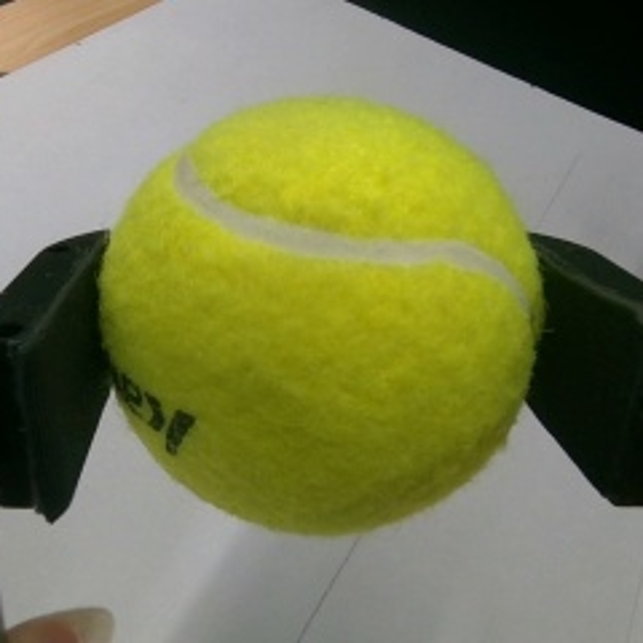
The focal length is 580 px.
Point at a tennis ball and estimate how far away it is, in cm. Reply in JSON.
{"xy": [322, 282], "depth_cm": 7.3}
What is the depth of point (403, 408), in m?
0.074
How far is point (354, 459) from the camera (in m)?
0.076
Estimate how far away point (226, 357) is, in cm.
7.6
